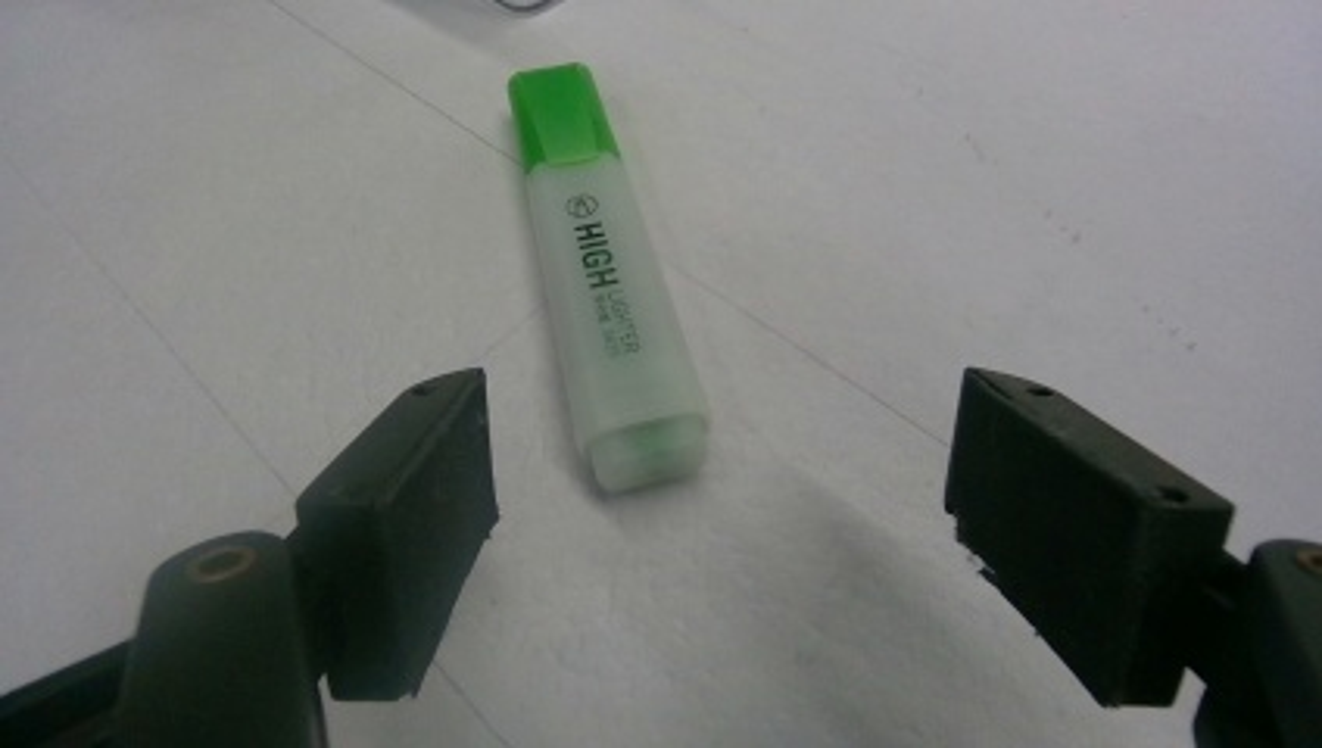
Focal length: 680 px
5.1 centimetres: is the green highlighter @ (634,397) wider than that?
No
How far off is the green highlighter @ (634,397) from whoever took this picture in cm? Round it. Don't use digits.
Thirteen centimetres
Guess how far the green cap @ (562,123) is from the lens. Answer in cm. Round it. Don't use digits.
Seventeen centimetres
